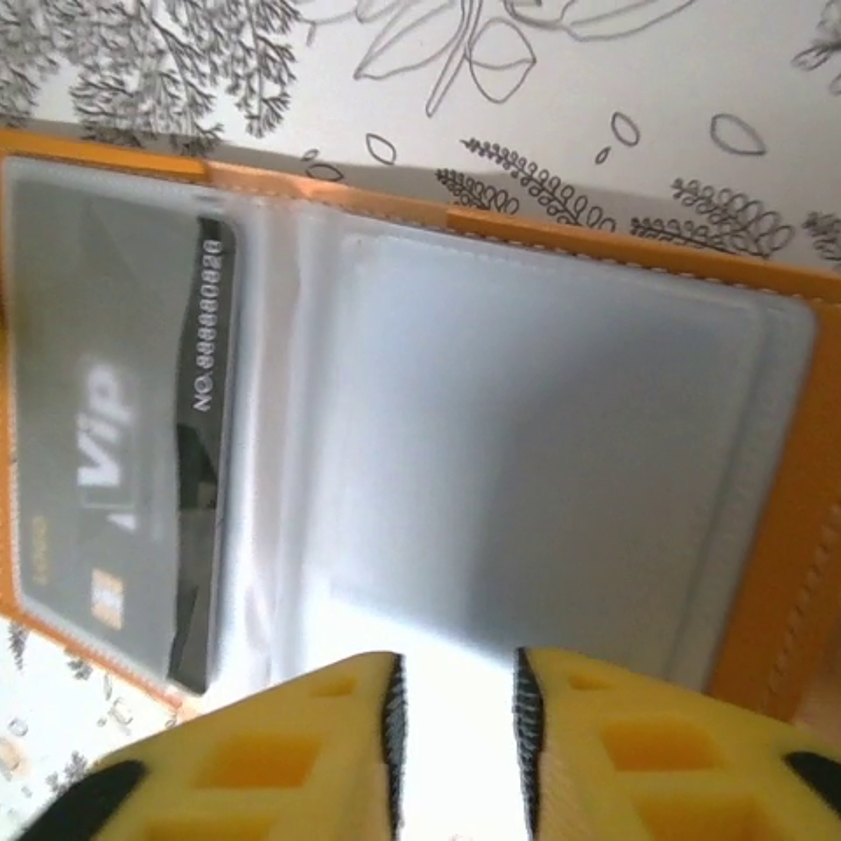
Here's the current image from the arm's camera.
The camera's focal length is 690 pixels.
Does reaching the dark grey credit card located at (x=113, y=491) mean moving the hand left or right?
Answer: Left, as far as I can tell.
